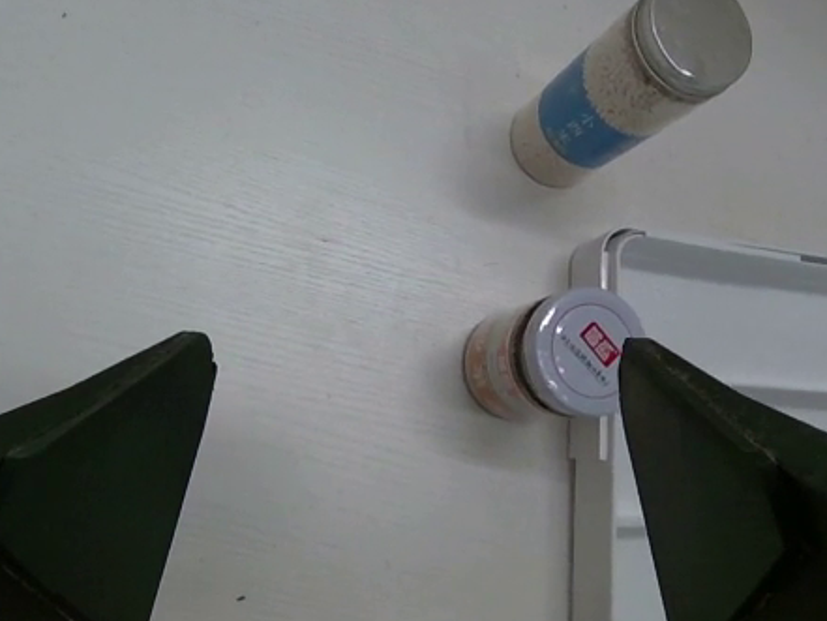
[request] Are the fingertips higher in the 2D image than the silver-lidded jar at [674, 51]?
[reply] No.
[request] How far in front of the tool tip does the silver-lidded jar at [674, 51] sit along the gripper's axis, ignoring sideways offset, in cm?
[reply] In the pointing direction, the distance still to close between the jaws and the silver-lidded jar at [674, 51] is 20.2 centimeters.
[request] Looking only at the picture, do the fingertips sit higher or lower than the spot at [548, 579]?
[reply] In the picture, the fingertips appear higher than the spot at [548, 579].
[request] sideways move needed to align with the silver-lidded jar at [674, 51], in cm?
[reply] In the left-right direction, the silver-lidded jar at [674, 51] is displaced from the claw by 10.9 centimeters right.
